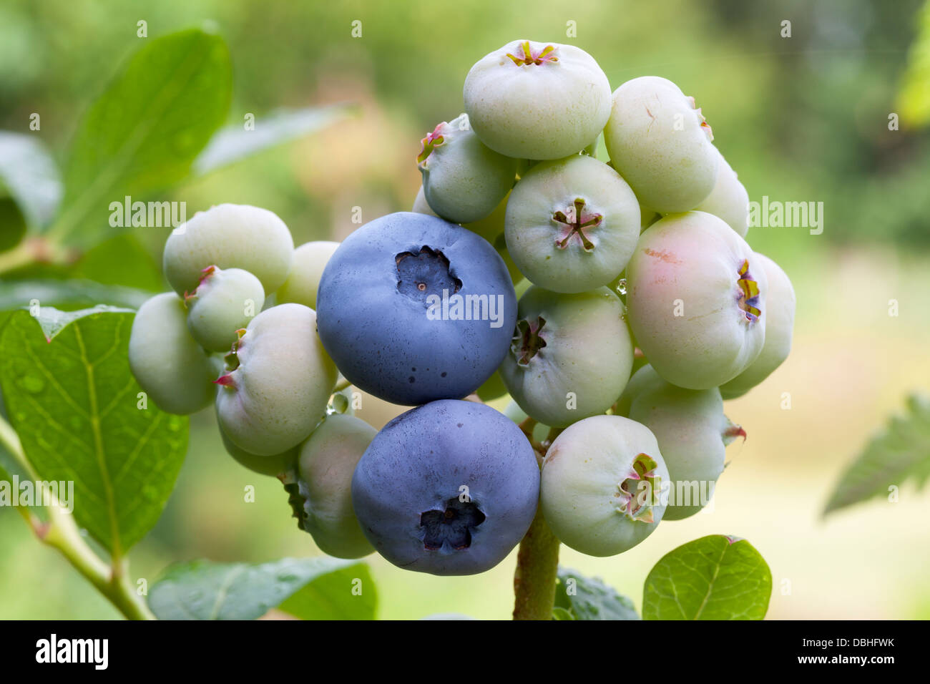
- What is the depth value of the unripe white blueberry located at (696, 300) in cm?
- Roughly 8.9 cm.
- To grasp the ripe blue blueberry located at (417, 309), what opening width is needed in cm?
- It's about 1.5 cm across.
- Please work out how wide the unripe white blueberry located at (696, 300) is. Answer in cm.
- Close to 1.4 cm.
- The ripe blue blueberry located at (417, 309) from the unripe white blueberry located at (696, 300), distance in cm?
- They're about 2.2 cm apart.
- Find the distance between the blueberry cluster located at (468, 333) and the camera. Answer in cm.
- It's 8.8 cm away.
